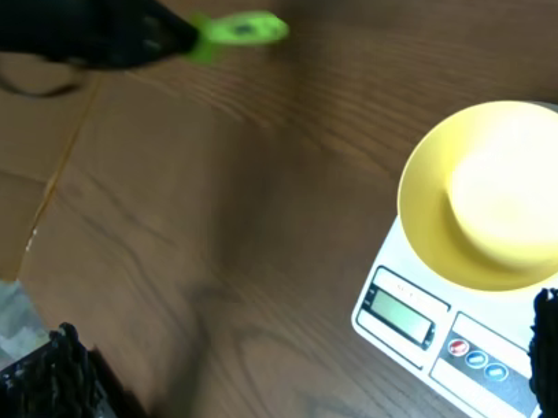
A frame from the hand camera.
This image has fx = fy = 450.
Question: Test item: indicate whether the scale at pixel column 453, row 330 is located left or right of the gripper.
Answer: right

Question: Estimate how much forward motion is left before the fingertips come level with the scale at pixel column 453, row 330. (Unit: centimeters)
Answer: 18 centimeters

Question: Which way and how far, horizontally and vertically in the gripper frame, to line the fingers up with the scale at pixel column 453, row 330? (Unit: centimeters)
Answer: right 11 centimeters, down 15 centimeters

